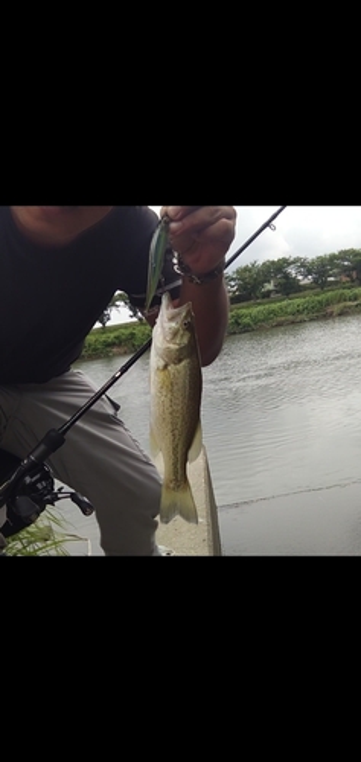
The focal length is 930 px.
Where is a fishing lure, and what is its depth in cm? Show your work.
Position in the image: (156, 258)
Edge pixels: (146, 311), (165, 215)
Size in pixels = sqrt((165 - 146)^2 + (311 - 215)^2) = 98 px
True size: about 11.5 cm
Depth = focal length * true size / size in pixels = 930 * 11.5 / 98 = 109.1 cm
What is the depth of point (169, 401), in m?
1.155
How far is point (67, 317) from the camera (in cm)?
143.1
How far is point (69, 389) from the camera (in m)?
1.608
